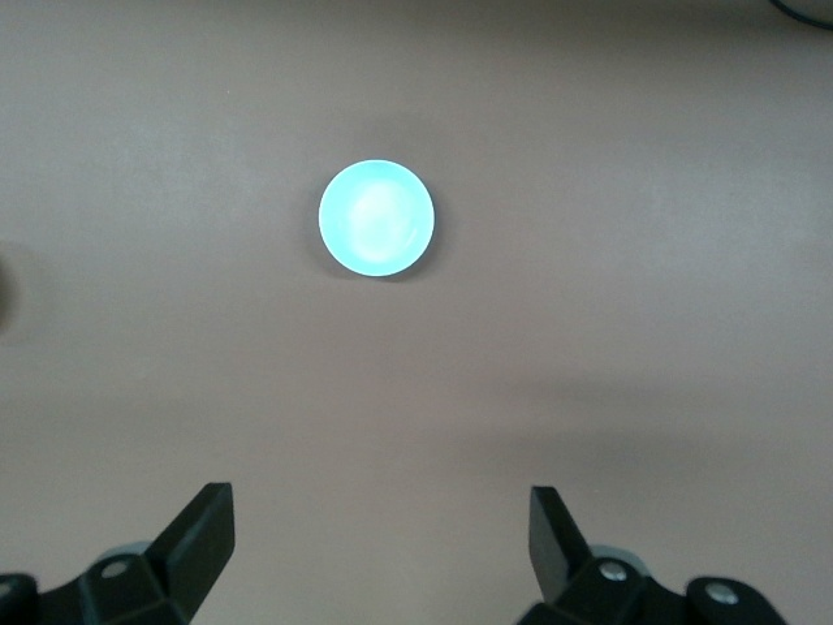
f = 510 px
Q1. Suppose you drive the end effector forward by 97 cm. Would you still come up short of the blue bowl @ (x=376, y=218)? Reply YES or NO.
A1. NO

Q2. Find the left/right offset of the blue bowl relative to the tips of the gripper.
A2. The off-center distance of the blue bowl from the gripper centerline is 3.3 cm to the left.

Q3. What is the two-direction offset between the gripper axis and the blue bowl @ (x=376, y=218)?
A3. To center the blue bowl @ (x=376, y=218) on the tool axis, the gripper moves 3.3 cm to the left and 12.0 cm up.

